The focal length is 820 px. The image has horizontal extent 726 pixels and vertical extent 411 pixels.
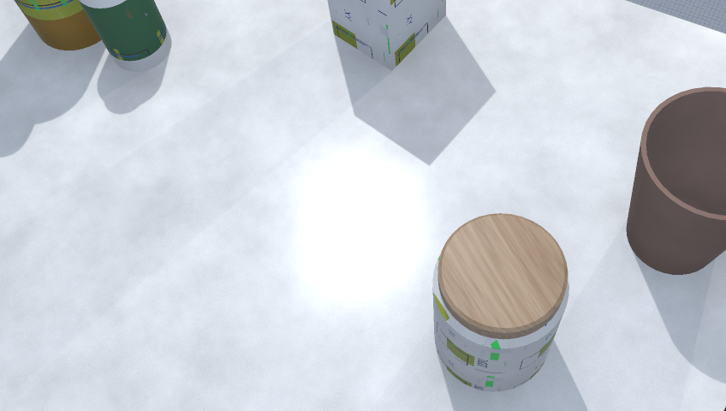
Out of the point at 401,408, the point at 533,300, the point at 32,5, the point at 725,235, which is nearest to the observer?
the point at 533,300

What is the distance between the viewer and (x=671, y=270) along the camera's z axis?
557mm

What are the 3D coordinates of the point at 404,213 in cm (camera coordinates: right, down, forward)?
(3.1, 0.6, 60.4)

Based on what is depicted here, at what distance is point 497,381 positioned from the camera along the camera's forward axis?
0.511 m

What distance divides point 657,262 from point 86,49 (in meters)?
0.490

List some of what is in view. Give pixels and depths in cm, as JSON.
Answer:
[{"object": "cup", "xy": [689, 175], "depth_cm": 56.6}, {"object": "jar", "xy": [498, 300], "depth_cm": 44.1}]

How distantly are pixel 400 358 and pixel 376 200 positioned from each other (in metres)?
0.121

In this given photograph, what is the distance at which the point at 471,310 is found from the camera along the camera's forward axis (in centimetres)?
44.0

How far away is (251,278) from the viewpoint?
59.1 cm

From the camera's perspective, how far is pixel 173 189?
0.630 meters

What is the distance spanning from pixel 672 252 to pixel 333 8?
0.314m

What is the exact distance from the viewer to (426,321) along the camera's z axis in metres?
0.565

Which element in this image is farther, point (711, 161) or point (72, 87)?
point (72, 87)

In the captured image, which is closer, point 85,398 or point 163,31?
point 85,398

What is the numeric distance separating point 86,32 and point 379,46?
0.817 feet

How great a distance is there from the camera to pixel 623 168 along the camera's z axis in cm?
60.5

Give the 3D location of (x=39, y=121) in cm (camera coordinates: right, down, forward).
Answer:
(-26.4, -6.9, 67.1)

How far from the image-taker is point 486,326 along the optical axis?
17.16 inches
